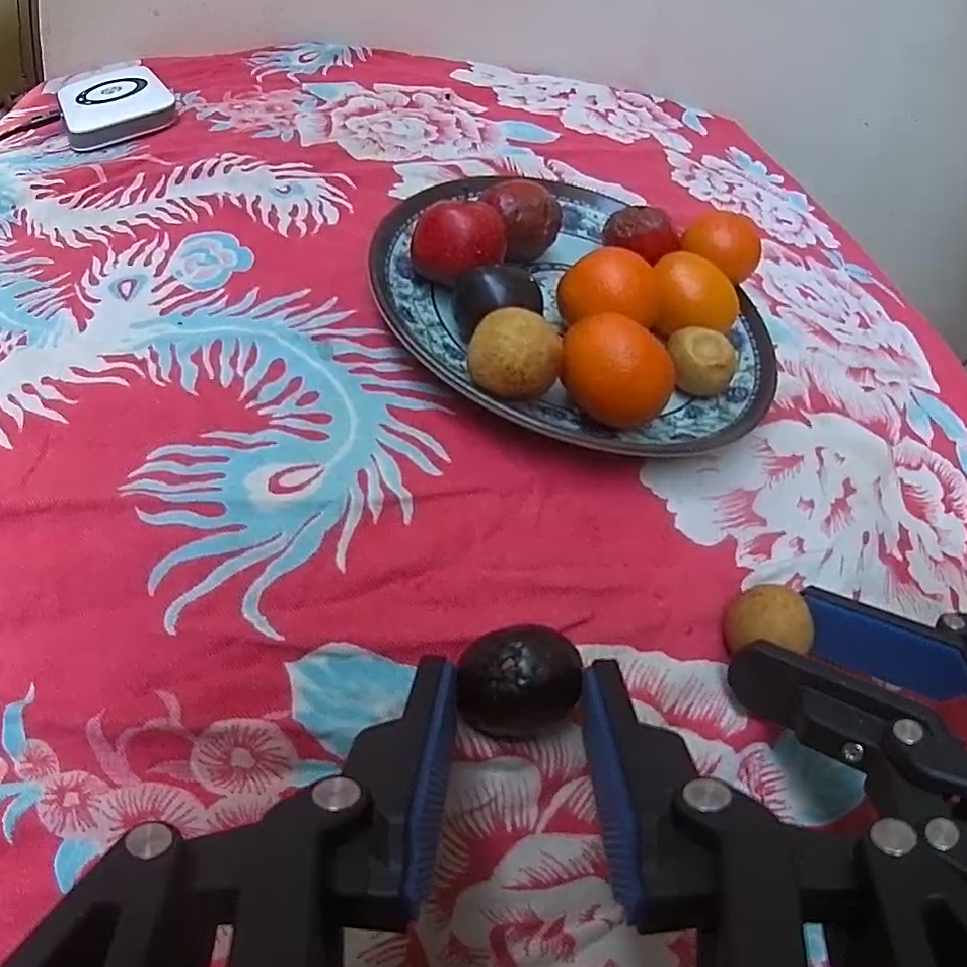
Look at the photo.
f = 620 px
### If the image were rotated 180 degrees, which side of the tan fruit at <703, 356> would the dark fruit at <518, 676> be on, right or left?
Right.

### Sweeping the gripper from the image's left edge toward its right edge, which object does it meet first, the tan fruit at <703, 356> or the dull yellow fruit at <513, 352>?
The dull yellow fruit.

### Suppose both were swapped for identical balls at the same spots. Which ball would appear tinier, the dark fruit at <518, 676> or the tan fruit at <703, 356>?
The tan fruit.

